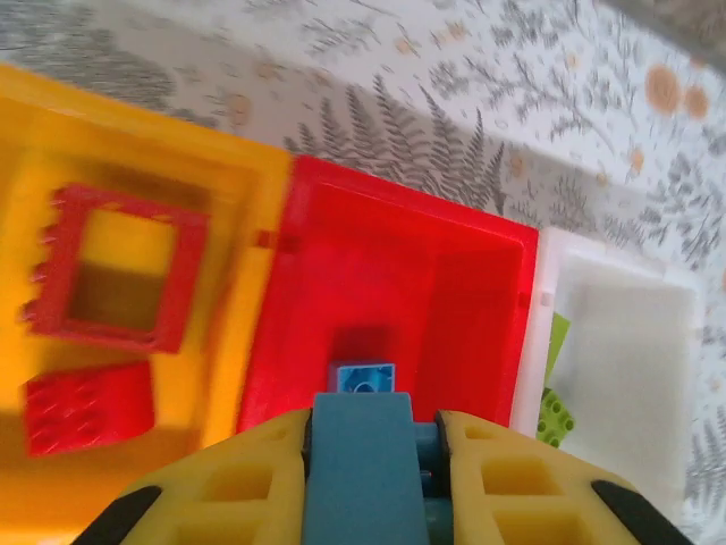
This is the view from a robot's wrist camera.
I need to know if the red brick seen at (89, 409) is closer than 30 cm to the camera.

Yes

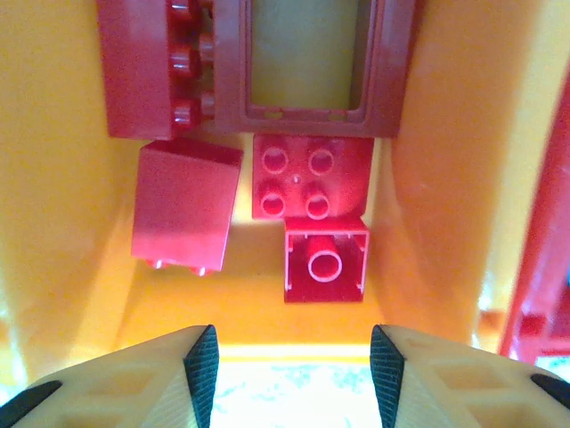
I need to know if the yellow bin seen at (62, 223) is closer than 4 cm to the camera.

No

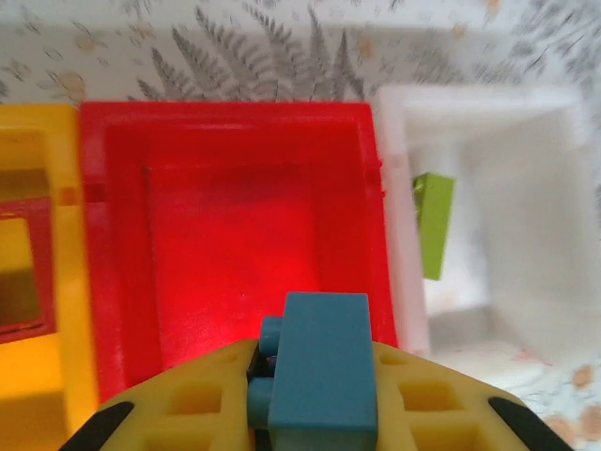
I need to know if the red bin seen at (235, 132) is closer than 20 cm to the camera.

Yes

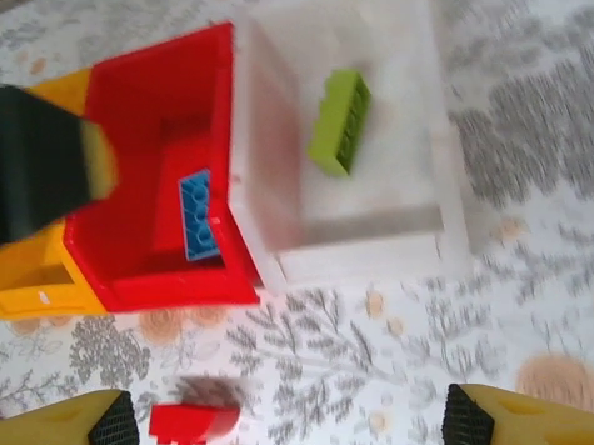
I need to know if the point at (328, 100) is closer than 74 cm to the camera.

Yes

